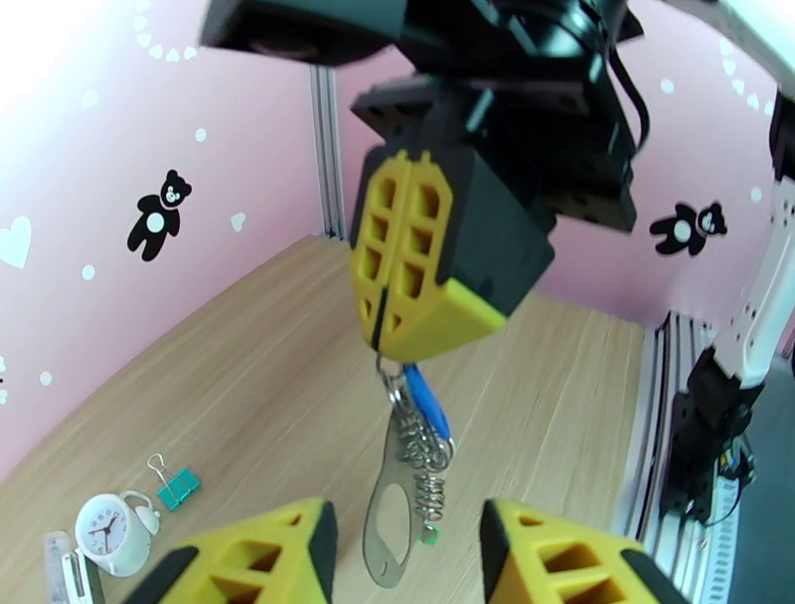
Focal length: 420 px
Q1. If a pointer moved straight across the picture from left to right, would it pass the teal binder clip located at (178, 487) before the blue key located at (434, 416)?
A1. yes

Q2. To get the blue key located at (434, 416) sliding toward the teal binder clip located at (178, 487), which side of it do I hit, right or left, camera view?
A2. right

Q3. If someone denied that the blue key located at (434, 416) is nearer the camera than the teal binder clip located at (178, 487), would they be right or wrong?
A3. wrong

